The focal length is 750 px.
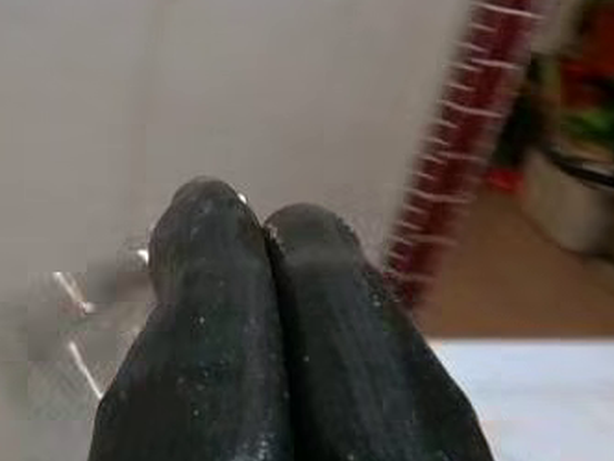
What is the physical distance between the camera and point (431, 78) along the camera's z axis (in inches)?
31.99

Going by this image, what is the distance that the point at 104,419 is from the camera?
0.063 m

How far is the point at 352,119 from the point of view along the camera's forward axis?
80.5 cm

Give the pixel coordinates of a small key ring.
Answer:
(54,324)

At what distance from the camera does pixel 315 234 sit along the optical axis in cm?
8.5

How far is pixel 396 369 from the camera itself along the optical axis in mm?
67

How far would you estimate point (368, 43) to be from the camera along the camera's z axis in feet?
2.561

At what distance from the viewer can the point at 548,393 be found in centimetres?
31.9

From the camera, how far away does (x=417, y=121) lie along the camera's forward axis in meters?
0.827
